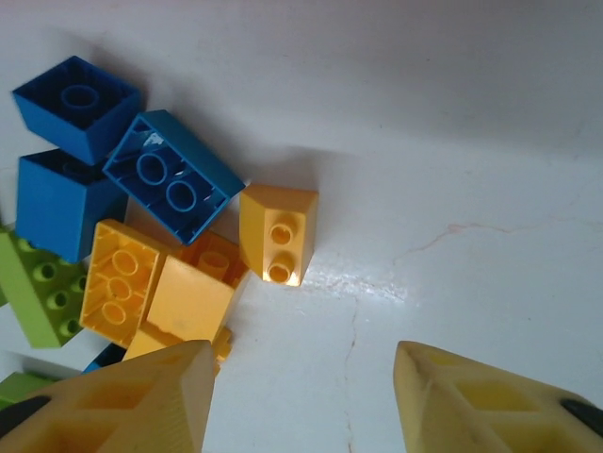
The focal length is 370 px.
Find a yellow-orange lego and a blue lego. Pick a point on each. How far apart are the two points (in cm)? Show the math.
Yellow-orange lego: pixel (277, 224), depth ≈ 13.7 cm
Blue lego: pixel (76, 106), depth ≈ 14.0 cm
Offset in the image plane ≈ 8.9 cm
Depth offset = 14.0 - 13.7 = 0.3 cm
Total distance = √(offset in the image plane² + depth offset²) = √(8.9² + 0.3²) = 8.9 cm
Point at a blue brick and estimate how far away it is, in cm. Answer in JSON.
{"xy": [66, 193], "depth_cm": 14.9}
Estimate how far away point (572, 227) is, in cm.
14.5
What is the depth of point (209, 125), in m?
0.16
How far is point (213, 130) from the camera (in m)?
0.16
